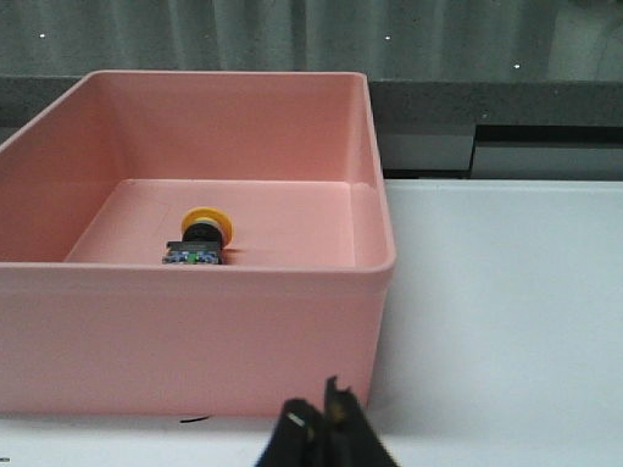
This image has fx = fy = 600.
Prompt: Should you shift left or right to be lined up with the pink bin seen at column 157, row 343? Reply in plain English.
Response: Confirmed: left.

Prompt: The gripper must shift which way to line up with the yellow-capped button seen at column 202, row 235, left or right? Reply in plain English.
Response: Left!

Prompt: distance from camera to the yellow-capped button seen at column 202, row 235, in inches? No need to be exact. Reply in plain English.
Response: 17 inches, roughly.

